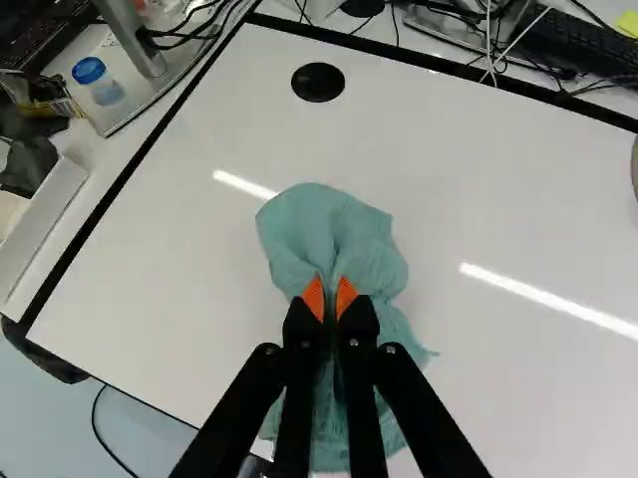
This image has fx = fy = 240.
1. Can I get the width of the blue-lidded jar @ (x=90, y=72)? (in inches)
About 1.8 inches
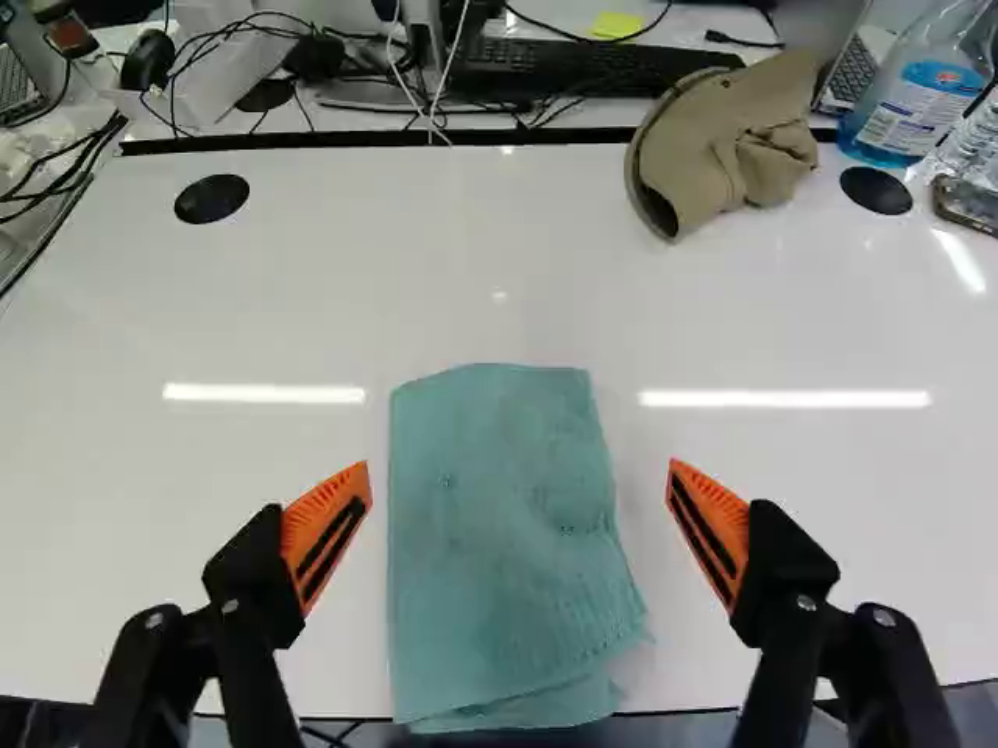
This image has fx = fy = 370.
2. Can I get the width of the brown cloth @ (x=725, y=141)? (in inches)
About 9.6 inches
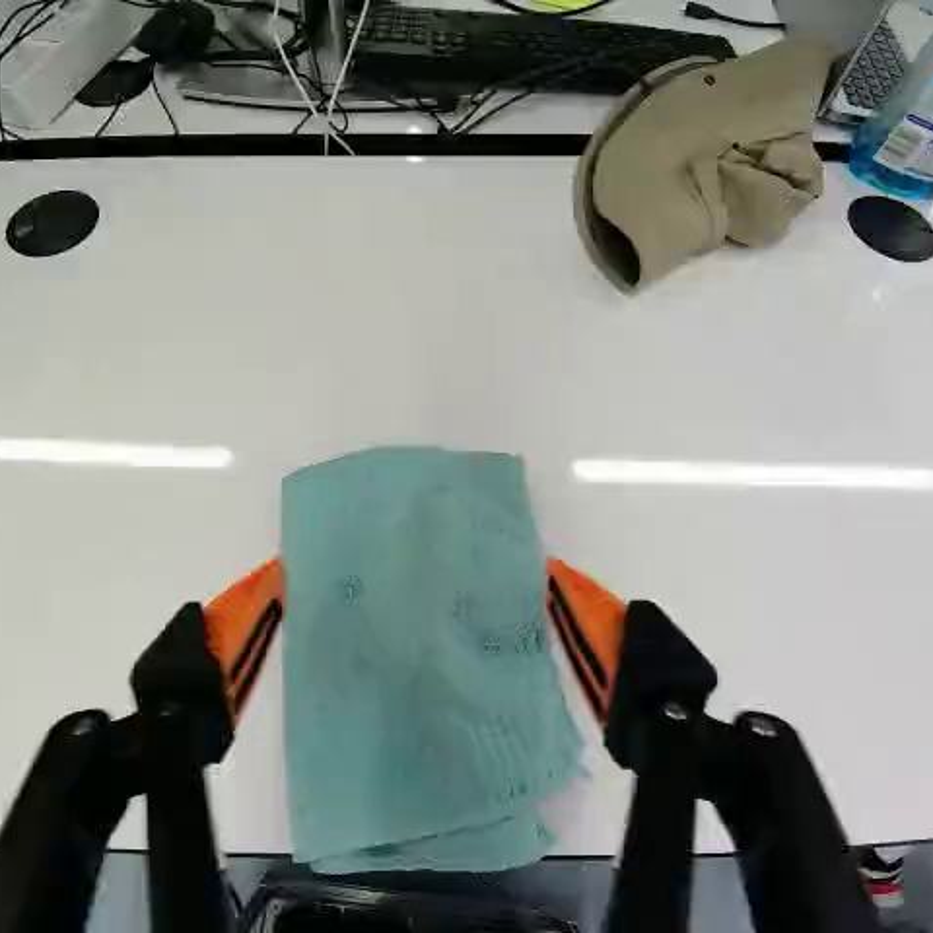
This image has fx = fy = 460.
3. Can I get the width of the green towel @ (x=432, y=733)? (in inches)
About 6.3 inches
